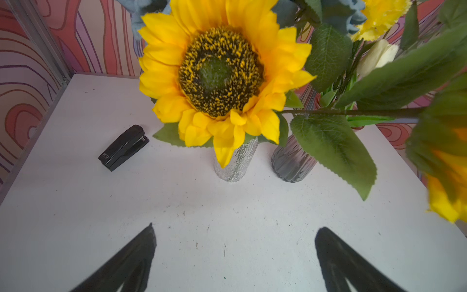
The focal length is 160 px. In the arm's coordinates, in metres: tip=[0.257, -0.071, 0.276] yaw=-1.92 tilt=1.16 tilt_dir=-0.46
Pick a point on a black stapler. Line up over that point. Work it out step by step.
Black stapler: pixel (123, 148)
Going straight down, the gripper lands at: (198, 267)
Error right in the picture ≈ -0.188 m
Error up in the picture ≈ 0.192 m
Picture right, in the arm's axes = (cos(yaw), sin(yaw)) = (cos(-1.92), sin(-1.92)) = (-0.342, -0.940)
Picture up, in the arm's axes = (-sin(yaw), cos(yaw)) = (0.940, -0.342)
Move = error right · picture right + error up · picture up = -0.188 · (-0.342, -0.940) + 0.192 · (0.940, -0.342) = (0.245, 0.111) m
Goal = tip + move = (0.257, -0.071) + (0.245, 0.111) = (0.502, 0.040) m
Distance to move = √(0.245² + 0.111²) = 0.269 m
Lined up before moving (within 0.02 m)? 0.269 ≥ 0.02, so no
